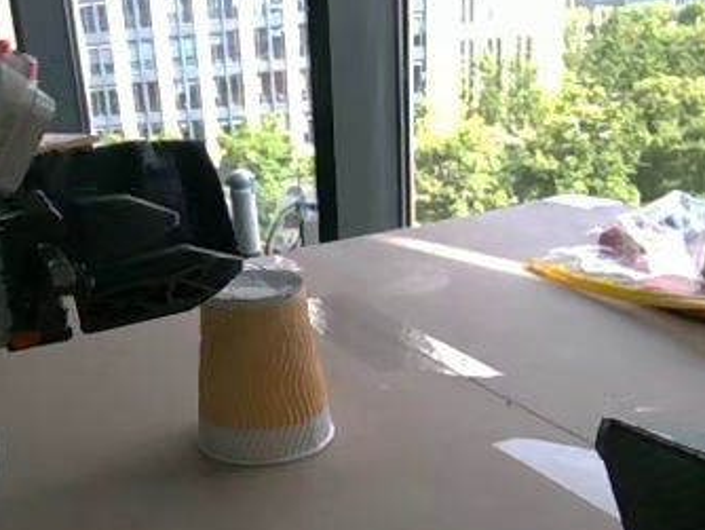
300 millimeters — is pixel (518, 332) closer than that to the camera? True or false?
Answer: False
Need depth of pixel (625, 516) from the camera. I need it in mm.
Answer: Roughly 101 millimeters from the viewpoint.
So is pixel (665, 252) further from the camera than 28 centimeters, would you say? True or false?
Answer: True
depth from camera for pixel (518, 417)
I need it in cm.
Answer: Its depth is about 45.9 centimeters.
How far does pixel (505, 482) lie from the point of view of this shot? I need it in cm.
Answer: 39.3 centimeters.
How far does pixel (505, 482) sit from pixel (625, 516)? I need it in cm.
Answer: About 30.3 centimeters apart.
